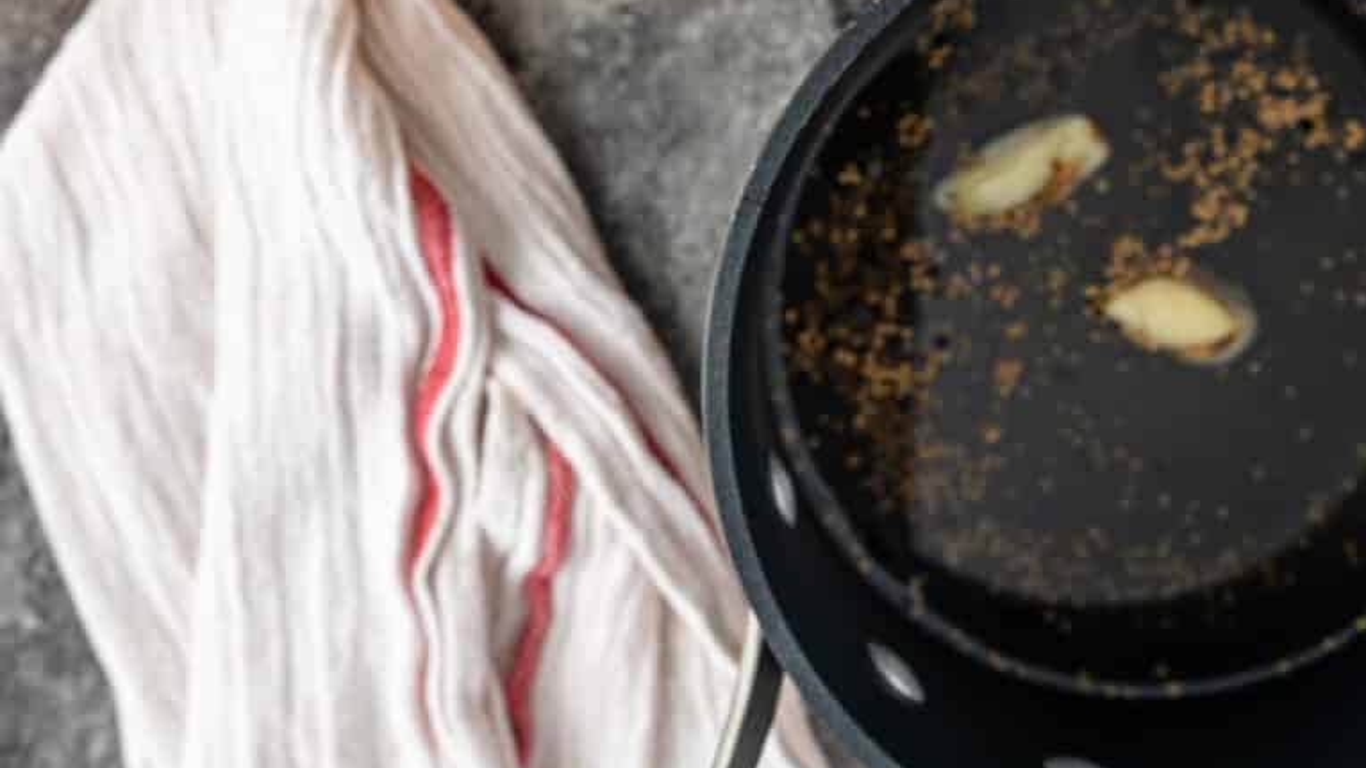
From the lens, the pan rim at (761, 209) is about 52 centimeters away.
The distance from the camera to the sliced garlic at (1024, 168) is 62 centimeters.
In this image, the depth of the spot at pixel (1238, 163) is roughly 62 centimeters.
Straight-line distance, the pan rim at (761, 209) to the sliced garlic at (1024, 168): 11 centimeters.
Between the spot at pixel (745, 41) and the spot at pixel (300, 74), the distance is 8 centimeters.
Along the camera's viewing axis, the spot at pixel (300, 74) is 59 centimeters out.
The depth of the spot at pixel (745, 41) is 62 centimeters.
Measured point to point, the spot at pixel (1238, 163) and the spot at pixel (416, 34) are 15 centimeters apart.
